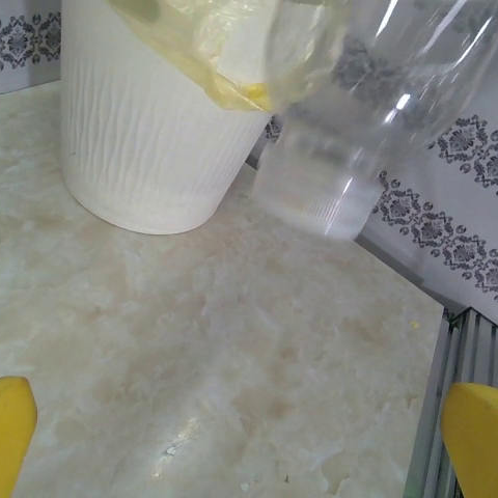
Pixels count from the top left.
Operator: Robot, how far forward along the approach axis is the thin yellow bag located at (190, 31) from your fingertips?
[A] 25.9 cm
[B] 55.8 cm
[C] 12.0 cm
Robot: [A] 25.9 cm
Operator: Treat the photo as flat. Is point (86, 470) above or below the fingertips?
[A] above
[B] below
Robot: [B] below
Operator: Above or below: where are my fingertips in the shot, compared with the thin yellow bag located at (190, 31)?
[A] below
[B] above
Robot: [A] below
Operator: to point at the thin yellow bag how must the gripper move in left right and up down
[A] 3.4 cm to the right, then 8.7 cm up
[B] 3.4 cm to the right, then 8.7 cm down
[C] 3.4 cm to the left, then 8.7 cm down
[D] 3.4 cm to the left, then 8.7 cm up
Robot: [D] 3.4 cm to the left, then 8.7 cm up
